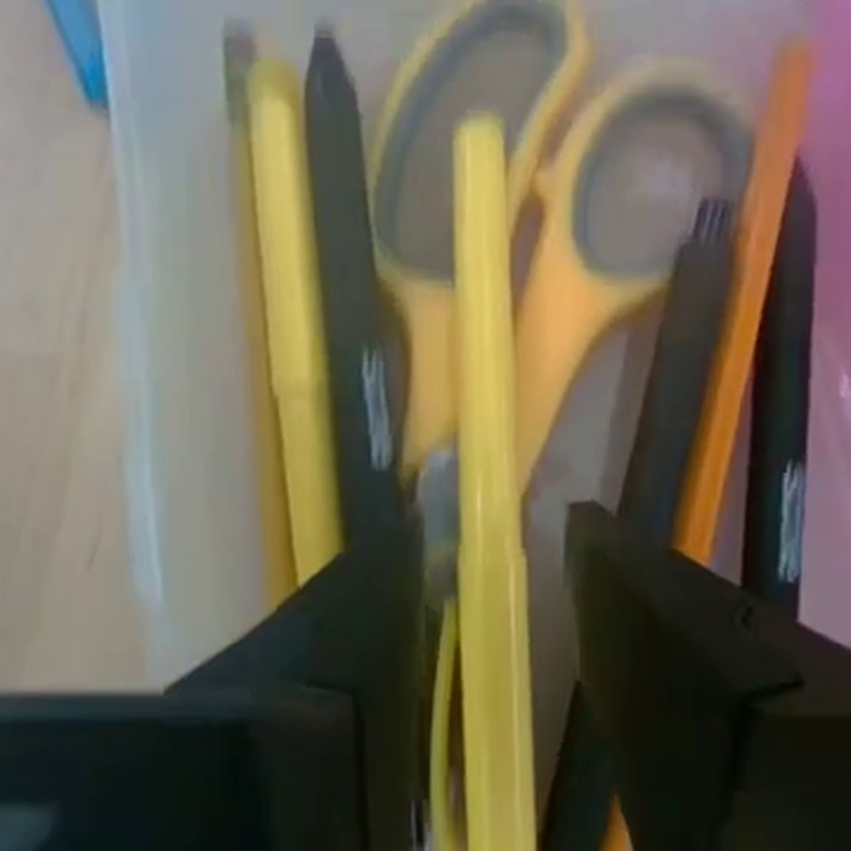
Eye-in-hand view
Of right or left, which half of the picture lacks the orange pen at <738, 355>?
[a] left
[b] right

a

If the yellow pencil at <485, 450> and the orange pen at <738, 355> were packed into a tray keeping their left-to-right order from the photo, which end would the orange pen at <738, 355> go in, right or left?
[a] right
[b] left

a

